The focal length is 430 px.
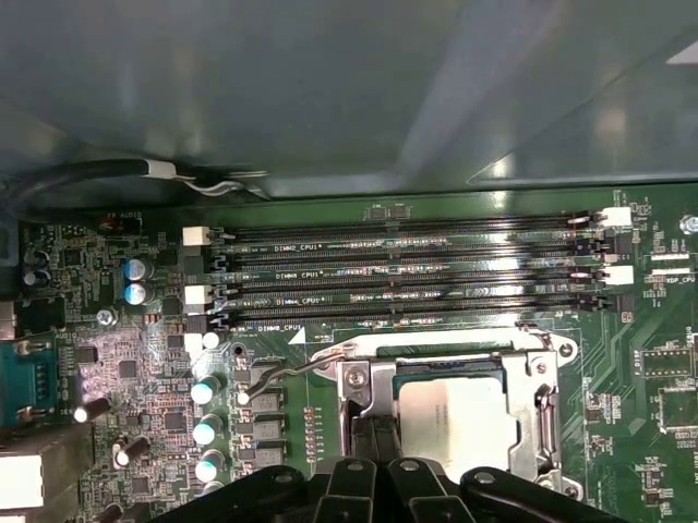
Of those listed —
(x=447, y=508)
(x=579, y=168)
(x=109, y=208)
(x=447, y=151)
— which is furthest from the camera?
(x=109, y=208)

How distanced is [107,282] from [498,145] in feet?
0.487

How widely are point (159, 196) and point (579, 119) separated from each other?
0.130 m

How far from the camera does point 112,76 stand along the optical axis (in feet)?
0.223

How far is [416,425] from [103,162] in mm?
133

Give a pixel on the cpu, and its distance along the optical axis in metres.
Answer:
(454, 420), 0.160 metres

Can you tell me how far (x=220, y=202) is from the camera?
0.165 m

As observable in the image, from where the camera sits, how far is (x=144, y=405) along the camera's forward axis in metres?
0.167

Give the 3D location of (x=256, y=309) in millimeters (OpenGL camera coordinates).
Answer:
(-35, -16, -166)

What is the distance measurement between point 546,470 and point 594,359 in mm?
47

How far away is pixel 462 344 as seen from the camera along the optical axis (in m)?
0.166

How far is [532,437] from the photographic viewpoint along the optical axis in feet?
0.532

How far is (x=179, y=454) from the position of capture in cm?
16.7

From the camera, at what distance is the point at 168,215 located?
0.167m

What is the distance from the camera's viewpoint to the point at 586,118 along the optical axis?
0.301 ft

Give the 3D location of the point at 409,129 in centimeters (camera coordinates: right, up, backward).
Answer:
(1.4, 3.1, -9.8)

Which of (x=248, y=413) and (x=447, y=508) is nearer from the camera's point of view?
(x=447, y=508)

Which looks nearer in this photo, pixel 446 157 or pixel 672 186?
pixel 446 157
